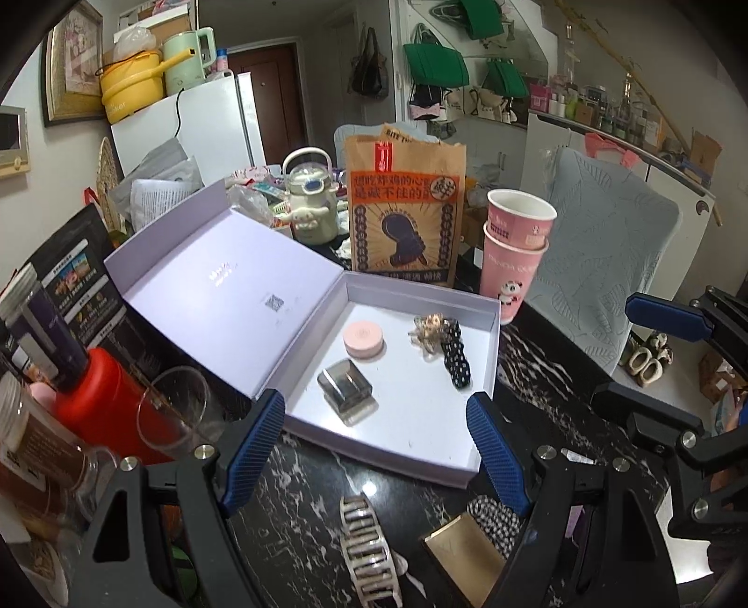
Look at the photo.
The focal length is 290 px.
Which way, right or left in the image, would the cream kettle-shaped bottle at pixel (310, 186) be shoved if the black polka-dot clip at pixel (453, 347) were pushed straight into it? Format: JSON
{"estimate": "left"}
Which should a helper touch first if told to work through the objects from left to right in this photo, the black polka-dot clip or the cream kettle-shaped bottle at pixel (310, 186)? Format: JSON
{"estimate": "the cream kettle-shaped bottle"}
